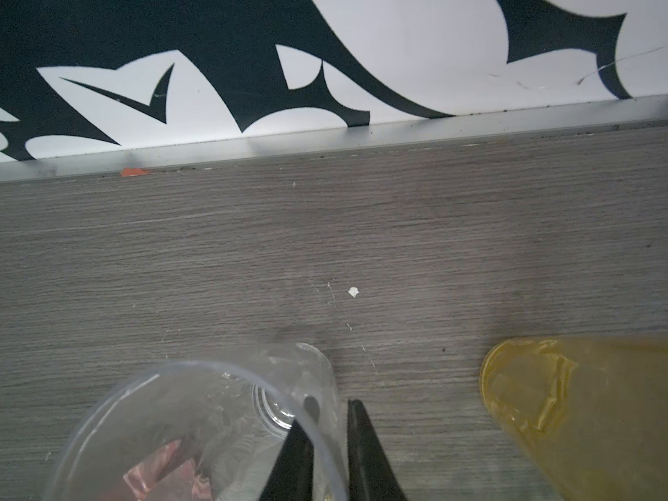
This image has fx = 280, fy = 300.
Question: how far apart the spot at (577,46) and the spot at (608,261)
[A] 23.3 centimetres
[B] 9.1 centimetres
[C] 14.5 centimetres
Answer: C

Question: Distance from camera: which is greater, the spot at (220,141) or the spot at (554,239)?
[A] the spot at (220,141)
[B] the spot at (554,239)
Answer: A

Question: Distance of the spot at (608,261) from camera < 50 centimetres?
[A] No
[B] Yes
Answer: B

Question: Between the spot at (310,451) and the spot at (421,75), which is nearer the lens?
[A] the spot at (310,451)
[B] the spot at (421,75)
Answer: A

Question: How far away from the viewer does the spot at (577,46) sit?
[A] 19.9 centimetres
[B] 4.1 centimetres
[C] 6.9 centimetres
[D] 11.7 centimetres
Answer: A

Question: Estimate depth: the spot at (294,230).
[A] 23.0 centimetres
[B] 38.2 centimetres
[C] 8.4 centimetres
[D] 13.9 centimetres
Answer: A

